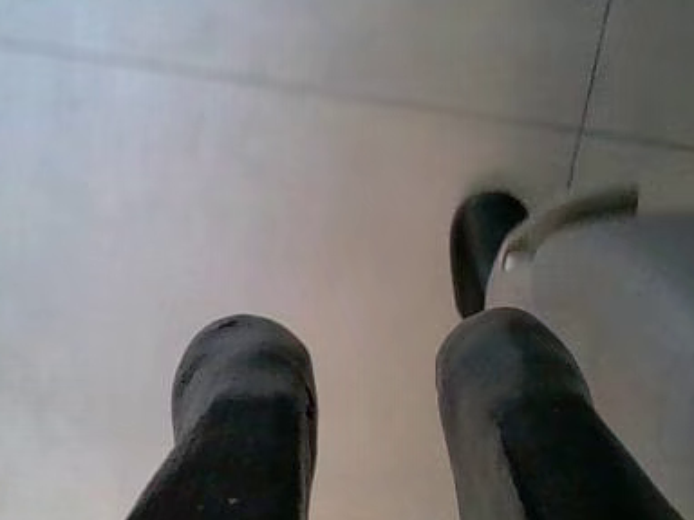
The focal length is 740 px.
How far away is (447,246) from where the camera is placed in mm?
598

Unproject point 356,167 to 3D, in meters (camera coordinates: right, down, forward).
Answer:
(0.008, -0.073, 0.595)

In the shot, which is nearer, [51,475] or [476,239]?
[476,239]

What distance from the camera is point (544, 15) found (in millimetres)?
576

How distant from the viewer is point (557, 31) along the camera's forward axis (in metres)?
0.578

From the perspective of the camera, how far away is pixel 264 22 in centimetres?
58.5

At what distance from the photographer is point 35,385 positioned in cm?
63.8

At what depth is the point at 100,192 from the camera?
23.98 inches

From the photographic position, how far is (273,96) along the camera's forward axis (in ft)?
1.942

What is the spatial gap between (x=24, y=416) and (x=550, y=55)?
1.768 ft

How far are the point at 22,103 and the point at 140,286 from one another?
0.175 meters

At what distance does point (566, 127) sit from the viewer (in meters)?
0.586

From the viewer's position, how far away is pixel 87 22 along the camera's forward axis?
0.593 metres

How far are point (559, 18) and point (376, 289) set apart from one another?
0.250m

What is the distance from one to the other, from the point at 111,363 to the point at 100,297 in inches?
2.35

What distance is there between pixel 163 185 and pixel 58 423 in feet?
0.776

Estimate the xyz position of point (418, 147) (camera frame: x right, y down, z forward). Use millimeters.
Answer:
(57, -88, 592)

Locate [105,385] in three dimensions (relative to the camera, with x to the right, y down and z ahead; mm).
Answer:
(-211, 110, 634)

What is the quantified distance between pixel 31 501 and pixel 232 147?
1.230 feet
